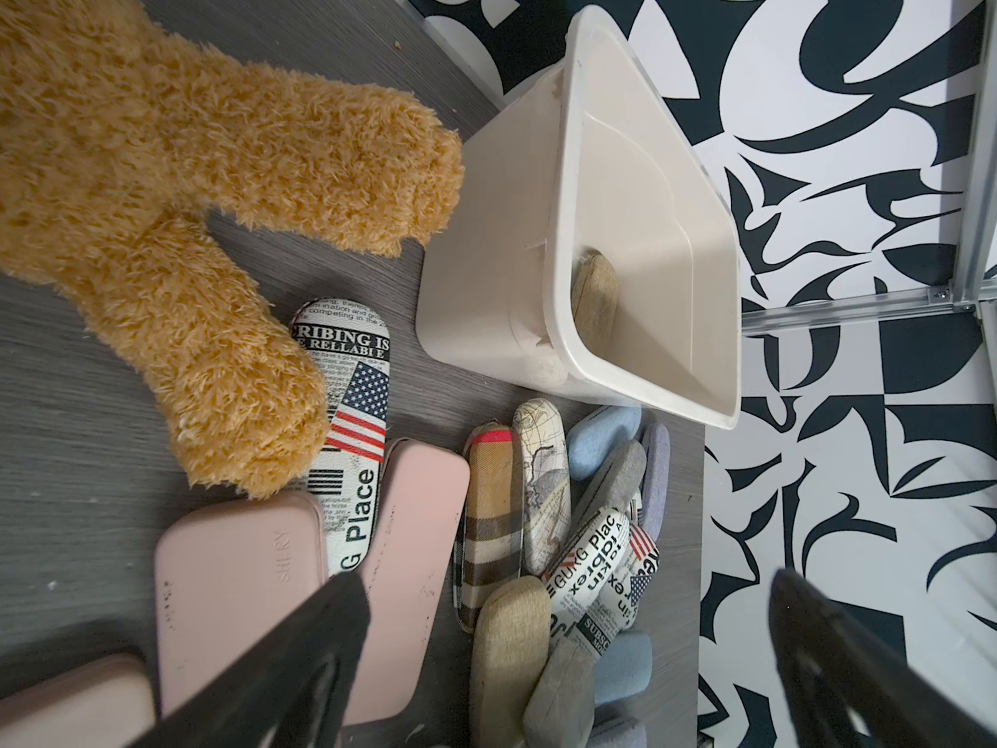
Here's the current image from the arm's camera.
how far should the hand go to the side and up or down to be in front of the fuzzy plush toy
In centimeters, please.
left by 16.6, up by 9.0
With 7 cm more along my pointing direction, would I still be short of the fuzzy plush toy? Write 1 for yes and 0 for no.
1
